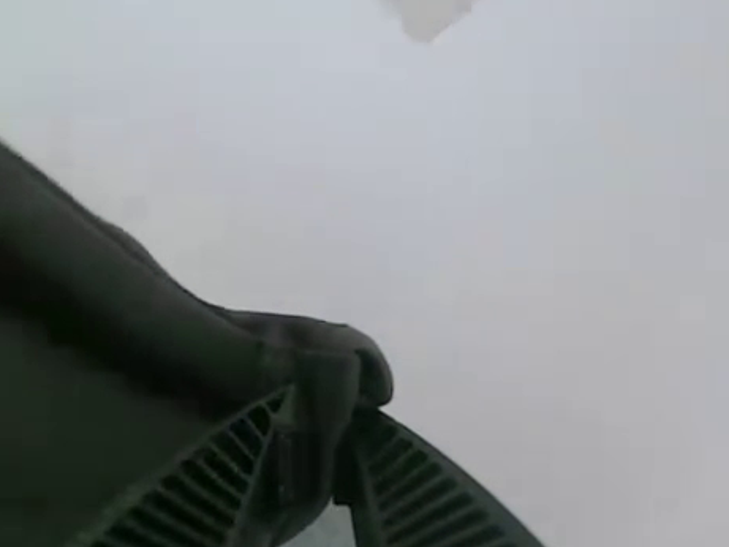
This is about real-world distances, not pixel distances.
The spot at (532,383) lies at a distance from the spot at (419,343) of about 3 in.
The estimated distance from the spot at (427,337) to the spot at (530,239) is 4 in.
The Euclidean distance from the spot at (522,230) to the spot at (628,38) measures 5 in.
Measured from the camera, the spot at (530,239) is 19 in away.
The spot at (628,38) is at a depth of 18 in.
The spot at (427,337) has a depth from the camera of 20 in.
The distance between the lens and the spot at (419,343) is 20 in.
